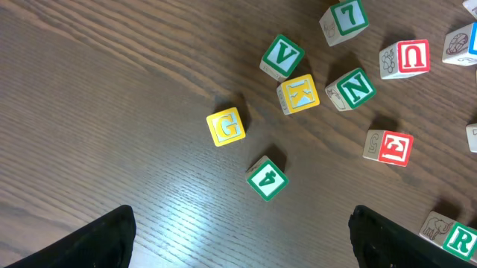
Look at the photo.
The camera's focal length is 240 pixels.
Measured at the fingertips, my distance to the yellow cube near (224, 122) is one hundred thirty-nine millimetres.
